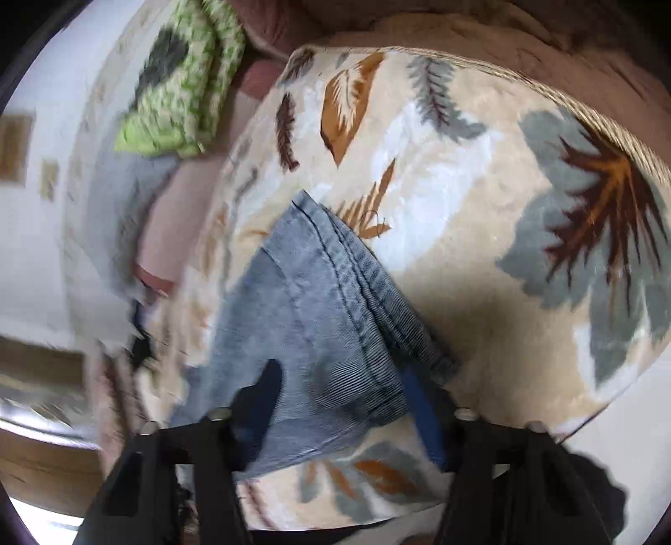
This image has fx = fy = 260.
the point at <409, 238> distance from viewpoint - 154 mm
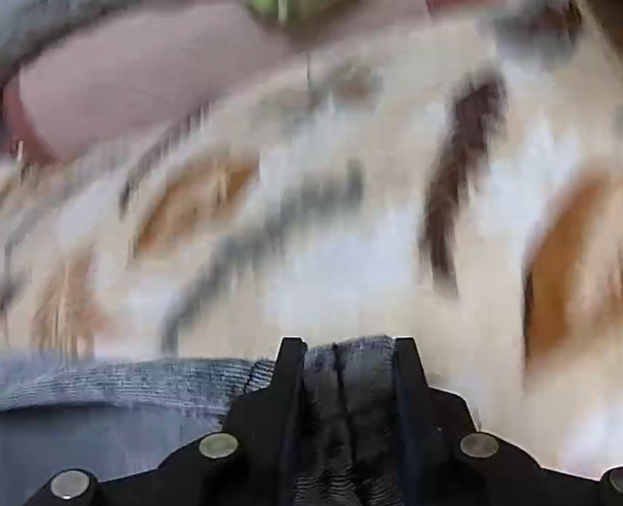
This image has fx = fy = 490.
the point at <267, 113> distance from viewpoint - 531 mm
